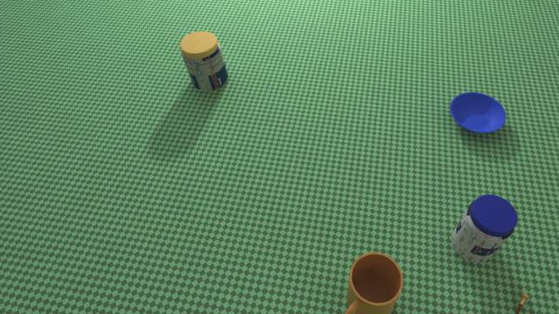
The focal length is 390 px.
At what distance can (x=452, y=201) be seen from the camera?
0.699m

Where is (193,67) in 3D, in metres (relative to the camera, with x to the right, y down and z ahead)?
(-0.186, -0.199, 0.871)

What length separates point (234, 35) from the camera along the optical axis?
3.446 ft

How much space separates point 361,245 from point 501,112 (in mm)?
427

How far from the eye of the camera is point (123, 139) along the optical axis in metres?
0.869

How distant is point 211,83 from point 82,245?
41.9cm

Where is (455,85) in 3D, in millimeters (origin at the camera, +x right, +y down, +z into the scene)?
(415, -170, 870)

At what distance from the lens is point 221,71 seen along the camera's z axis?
0.906m

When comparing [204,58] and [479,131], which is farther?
[204,58]

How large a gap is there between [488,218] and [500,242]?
1.73 inches

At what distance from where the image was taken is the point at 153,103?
0.924 meters

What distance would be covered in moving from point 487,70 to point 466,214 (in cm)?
47.7

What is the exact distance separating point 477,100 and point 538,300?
424 mm

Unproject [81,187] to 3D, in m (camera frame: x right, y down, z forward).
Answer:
(-0.387, 0.059, 0.805)

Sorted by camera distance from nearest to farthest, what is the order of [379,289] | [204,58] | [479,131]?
[379,289]
[479,131]
[204,58]

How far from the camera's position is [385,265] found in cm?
57.4

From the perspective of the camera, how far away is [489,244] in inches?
22.21

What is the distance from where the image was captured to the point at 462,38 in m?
0.963

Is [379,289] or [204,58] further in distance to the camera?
[204,58]

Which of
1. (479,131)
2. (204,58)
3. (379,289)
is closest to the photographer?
(379,289)

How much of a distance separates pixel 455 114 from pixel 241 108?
47.4cm

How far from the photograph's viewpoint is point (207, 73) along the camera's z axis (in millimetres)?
883
